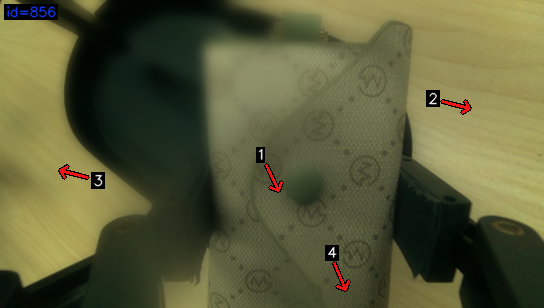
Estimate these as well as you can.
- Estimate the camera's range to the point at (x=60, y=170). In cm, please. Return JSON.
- {"answer_cm": 27.8}
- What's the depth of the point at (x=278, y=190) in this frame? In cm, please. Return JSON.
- {"answer_cm": 7.7}
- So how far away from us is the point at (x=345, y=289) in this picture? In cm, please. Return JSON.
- {"answer_cm": 8.0}
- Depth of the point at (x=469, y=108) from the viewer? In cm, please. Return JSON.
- {"answer_cm": 16.3}
